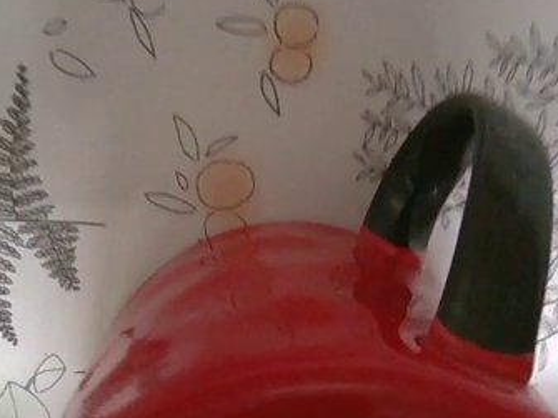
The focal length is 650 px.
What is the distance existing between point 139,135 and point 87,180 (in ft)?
0.050

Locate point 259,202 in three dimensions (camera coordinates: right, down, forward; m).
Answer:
(-0.005, -0.001, 0.145)

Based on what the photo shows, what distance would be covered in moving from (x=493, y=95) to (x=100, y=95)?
86mm

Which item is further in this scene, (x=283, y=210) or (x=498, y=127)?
(x=283, y=210)

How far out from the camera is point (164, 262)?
146 millimetres

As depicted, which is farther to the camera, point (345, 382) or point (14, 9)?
point (14, 9)

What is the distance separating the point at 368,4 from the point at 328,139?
0.097 feet

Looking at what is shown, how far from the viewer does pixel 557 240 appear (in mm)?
150

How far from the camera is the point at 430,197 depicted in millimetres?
128

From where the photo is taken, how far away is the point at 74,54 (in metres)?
0.140

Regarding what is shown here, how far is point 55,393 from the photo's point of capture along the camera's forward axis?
5.83 inches

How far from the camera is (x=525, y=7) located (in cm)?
14.3

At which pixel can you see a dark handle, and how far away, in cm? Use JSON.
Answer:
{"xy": [482, 242], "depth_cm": 7.8}

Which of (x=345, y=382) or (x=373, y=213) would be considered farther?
(x=373, y=213)

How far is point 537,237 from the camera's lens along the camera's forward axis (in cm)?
7.9

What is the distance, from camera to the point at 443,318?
0.075 meters

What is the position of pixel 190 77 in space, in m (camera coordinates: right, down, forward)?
(-0.019, -0.028, 0.141)

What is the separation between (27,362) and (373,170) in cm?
9.1
